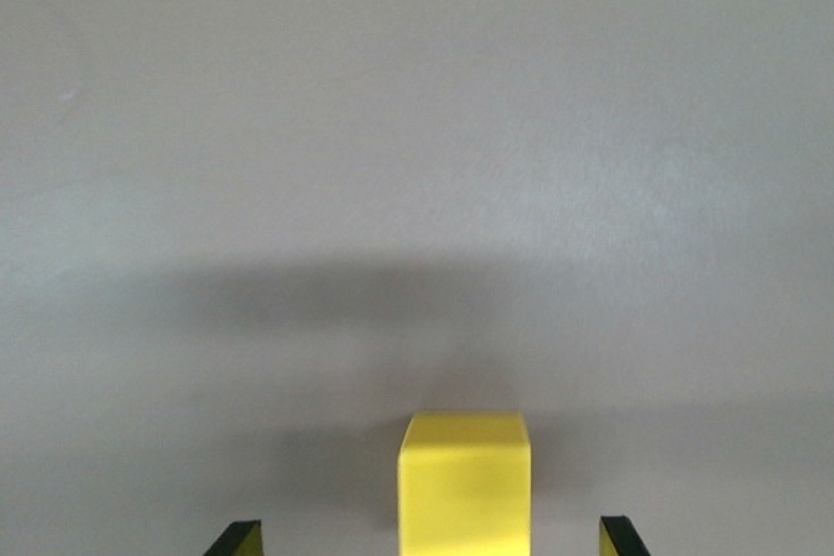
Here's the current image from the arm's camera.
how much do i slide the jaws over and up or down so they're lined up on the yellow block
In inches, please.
It needs 0.4 in to the right and 0.1 in up.
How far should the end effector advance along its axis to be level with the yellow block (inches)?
1.6 in ahead.
